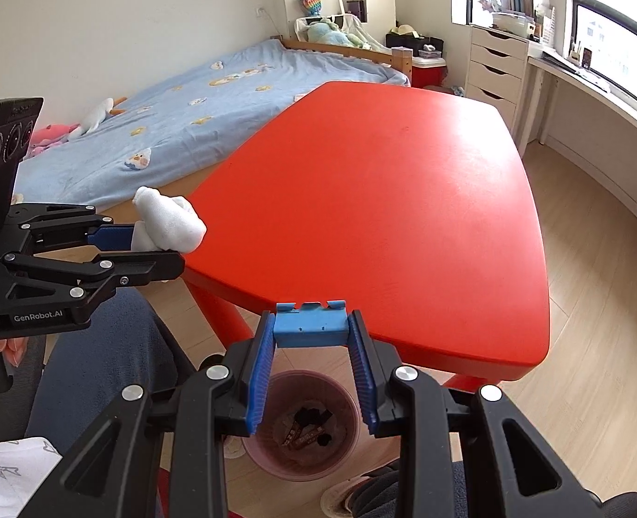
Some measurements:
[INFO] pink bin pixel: column 303, row 426
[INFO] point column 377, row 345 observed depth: 10 cm.
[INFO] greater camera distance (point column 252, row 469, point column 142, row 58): Point column 142, row 58.
